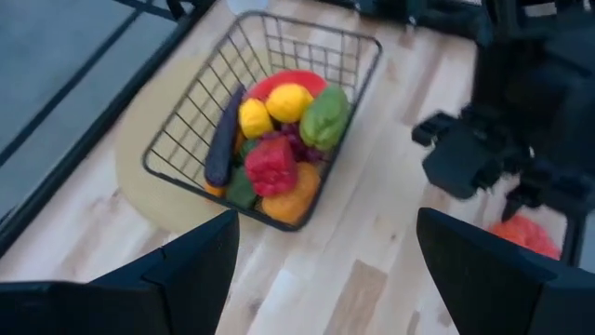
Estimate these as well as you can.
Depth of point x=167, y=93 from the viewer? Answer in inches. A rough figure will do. 22 in
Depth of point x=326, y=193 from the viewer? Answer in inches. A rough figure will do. 18 in
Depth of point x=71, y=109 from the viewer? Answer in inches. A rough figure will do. 67 in
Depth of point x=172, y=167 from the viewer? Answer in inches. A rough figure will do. 19 in
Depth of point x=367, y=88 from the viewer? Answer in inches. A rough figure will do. 21 in
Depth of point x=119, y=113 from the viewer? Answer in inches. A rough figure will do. 22 in
